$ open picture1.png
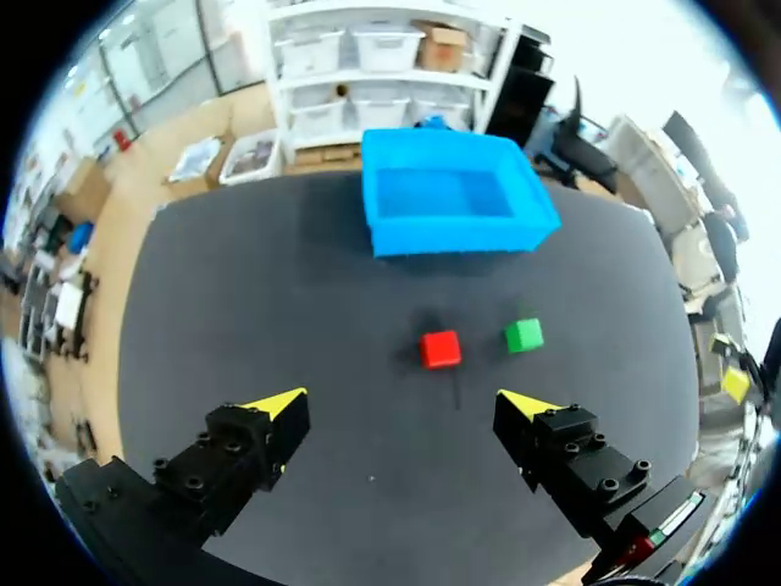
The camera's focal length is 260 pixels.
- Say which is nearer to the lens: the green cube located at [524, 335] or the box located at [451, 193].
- the green cube
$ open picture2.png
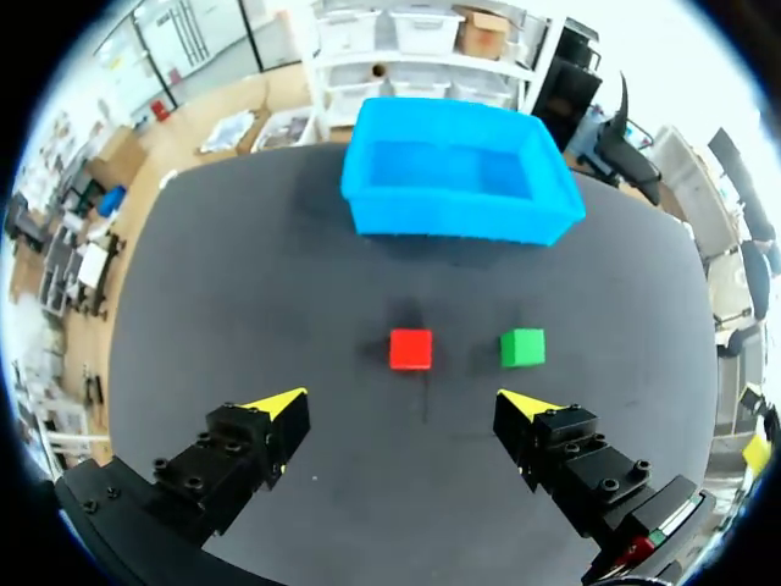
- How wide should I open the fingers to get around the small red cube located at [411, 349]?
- ~0.033 metres
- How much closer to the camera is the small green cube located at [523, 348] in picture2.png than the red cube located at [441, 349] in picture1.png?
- 0.041 metres
